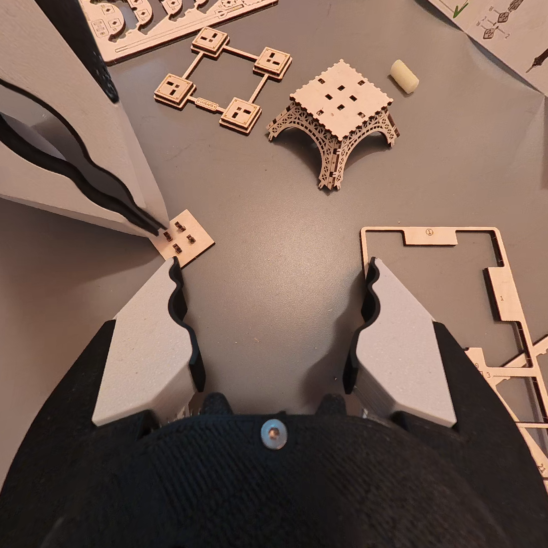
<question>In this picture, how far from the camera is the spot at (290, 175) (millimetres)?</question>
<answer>167 millimetres</answer>
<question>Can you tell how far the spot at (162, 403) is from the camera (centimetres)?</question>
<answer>6.2 centimetres</answer>
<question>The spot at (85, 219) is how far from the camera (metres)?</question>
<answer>0.114 metres</answer>
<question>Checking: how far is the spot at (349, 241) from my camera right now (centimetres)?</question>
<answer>15.4 centimetres</answer>
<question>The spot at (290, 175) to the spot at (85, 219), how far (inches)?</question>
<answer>5.0 inches</answer>
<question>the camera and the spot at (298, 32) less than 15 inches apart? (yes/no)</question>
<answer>Yes</answer>
